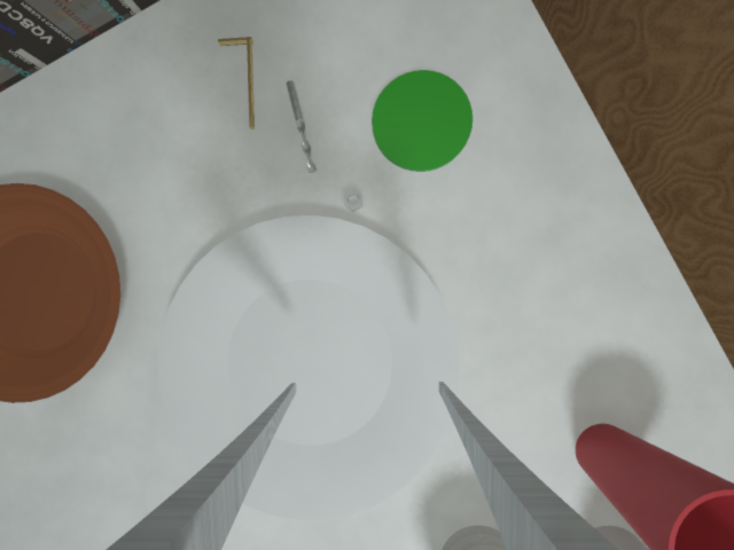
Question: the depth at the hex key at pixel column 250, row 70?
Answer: approx. 0.236 meters

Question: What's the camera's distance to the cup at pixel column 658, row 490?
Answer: approx. 0.159 meters

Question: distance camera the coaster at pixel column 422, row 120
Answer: approx. 0.230 meters

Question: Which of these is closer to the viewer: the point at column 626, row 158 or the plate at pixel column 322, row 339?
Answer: the plate at pixel column 322, row 339

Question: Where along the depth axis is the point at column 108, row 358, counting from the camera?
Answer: approx. 0.245 meters

